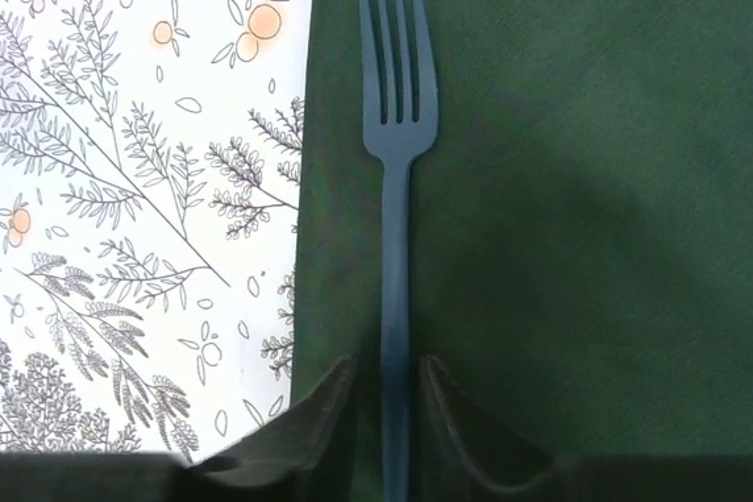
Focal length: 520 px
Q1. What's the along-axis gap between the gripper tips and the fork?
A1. Around 5.8 centimetres to go.

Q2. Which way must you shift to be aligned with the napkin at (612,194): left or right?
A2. Should be right.

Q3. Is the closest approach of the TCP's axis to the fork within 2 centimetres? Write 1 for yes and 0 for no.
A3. 0

